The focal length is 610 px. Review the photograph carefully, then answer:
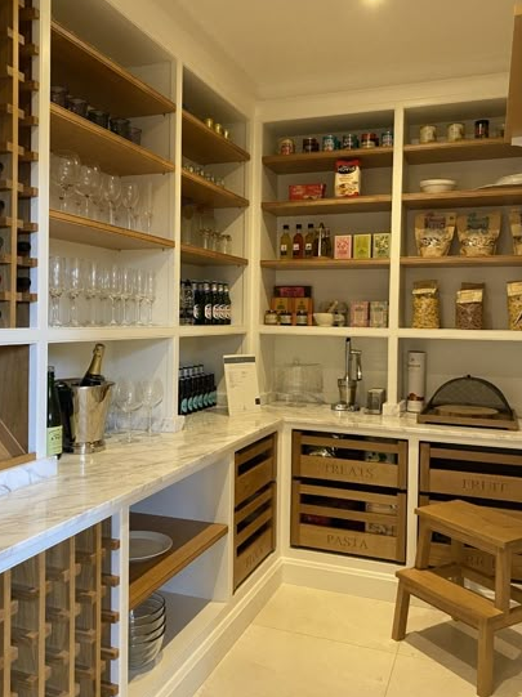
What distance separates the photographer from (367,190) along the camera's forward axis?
3.59 metres

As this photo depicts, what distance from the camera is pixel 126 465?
206 centimetres

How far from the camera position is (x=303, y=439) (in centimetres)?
313

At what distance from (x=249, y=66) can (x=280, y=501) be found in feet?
7.30

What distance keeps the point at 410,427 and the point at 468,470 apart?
1.09ft

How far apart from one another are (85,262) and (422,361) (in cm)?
195

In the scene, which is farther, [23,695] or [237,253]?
[237,253]

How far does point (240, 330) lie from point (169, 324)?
78 centimetres

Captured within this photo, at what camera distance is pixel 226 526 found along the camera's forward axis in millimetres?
2535

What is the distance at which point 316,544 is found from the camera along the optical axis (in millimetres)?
3125

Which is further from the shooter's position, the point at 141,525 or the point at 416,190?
the point at 416,190

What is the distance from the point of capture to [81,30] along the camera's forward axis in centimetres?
233

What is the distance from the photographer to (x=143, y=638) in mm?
2032

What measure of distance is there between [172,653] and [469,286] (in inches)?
92.2

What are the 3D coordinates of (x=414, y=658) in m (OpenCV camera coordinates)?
(0.62, 1.25, 2.48)

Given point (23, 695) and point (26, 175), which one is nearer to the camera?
point (23, 695)

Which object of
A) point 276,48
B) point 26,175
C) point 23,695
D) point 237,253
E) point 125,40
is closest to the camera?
point 23,695

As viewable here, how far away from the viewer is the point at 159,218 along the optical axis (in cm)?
264

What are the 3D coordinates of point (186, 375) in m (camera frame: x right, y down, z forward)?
(-0.39, 0.14, 3.19)

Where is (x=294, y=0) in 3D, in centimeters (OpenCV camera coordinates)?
(13, -138, 243)

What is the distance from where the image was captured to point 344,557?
3081mm

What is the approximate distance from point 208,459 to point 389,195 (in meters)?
1.89

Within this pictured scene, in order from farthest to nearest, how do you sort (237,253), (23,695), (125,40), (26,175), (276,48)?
(237,253)
(276,48)
(125,40)
(26,175)
(23,695)
